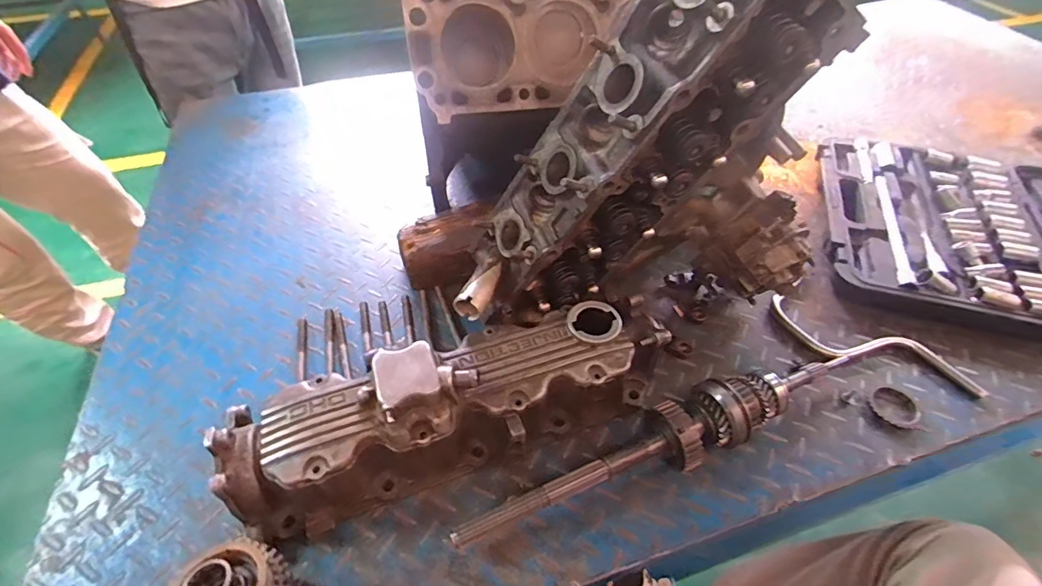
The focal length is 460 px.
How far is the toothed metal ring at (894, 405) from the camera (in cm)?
51.1
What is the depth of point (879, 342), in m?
0.557
